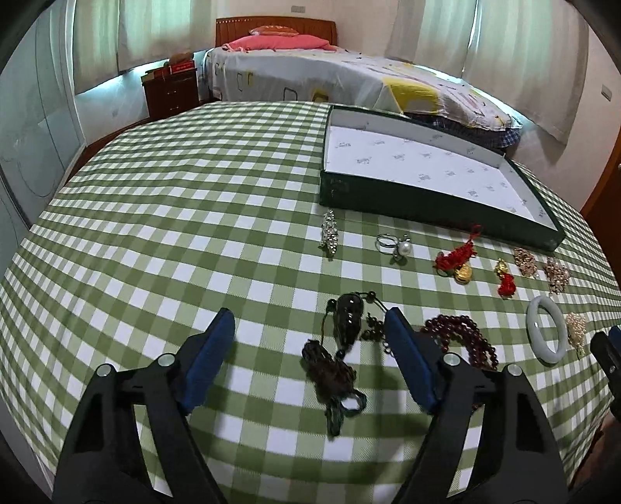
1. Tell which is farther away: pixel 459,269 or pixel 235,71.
Pixel 235,71
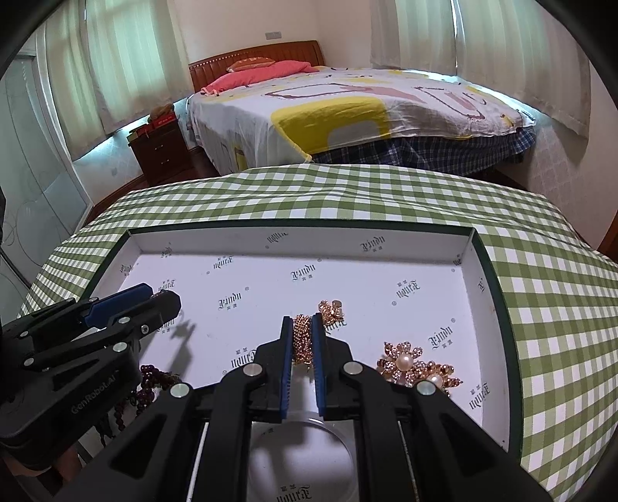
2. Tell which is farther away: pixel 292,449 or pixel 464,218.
Pixel 464,218
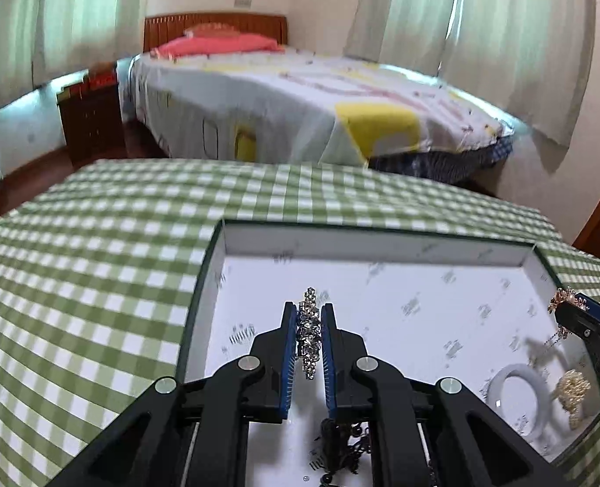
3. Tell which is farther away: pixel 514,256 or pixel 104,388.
Pixel 514,256
